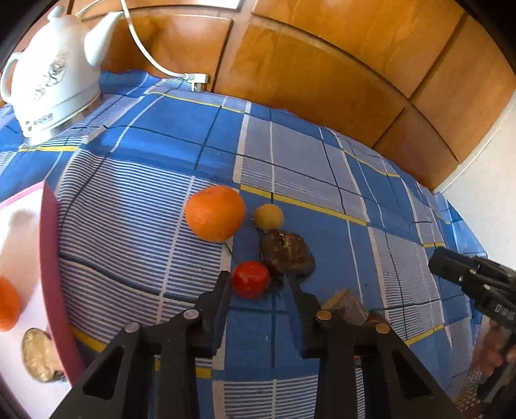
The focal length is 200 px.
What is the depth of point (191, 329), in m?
0.066
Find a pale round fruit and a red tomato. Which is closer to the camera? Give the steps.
Pale round fruit: pixel (267, 219), depth ≈ 15.7 cm
Red tomato: pixel (251, 278), depth ≈ 11.6 cm
Comparison: 11.6 < 15.7
Closer to the camera: red tomato
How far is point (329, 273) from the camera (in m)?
0.169
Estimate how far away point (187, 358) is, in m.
0.050
